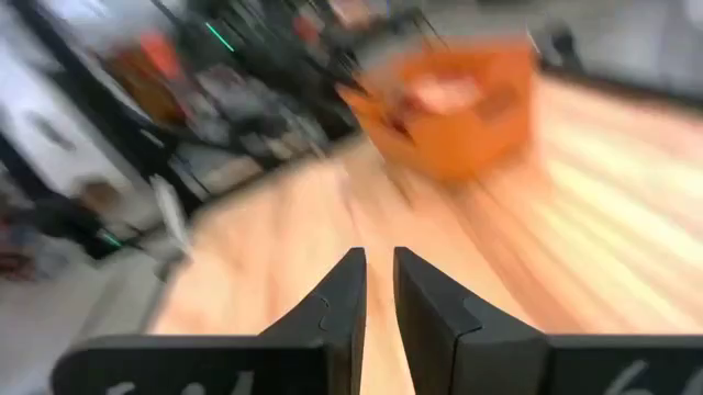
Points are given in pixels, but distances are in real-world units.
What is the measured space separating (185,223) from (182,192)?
0.066 metres

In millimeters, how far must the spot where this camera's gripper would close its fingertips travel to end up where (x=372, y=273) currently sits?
304

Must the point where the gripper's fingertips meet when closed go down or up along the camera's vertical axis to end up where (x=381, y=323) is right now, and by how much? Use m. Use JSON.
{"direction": "down", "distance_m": 0.102}

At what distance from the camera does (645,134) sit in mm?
384

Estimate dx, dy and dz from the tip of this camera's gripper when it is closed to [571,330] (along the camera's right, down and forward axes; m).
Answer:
(0.157, 0.080, 0.156)

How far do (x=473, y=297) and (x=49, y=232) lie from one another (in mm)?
911

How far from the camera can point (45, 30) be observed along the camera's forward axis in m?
0.614

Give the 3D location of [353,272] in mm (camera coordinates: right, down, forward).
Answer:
(1, 18, 86)

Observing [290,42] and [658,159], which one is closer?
[658,159]

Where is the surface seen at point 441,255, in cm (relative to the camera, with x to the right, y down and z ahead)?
(9.8, 5.9, 38.2)

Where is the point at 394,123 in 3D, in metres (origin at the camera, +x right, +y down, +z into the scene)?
(0.062, -0.103, 0.484)

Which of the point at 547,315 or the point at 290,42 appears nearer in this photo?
the point at 547,315

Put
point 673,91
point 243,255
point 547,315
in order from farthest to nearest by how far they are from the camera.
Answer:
point 243,255 > point 673,91 > point 547,315

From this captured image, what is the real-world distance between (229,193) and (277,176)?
0.384 ft

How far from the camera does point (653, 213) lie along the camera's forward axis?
1.016ft

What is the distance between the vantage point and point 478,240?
14.75 inches

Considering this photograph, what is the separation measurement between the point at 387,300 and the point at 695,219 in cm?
27.0

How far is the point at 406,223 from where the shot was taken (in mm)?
448

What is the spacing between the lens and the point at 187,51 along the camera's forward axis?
0.384 m

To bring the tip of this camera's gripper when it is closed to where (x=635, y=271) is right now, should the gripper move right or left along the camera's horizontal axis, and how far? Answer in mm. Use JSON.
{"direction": "right", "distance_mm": 215}

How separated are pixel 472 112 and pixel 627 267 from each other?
0.682 feet

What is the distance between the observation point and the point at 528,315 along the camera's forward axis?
29.0cm

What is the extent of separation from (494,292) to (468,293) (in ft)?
0.896

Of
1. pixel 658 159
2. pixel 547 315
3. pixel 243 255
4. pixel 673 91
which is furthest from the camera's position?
pixel 243 255

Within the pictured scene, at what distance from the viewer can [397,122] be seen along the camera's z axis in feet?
1.580

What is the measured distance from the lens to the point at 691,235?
0.922ft
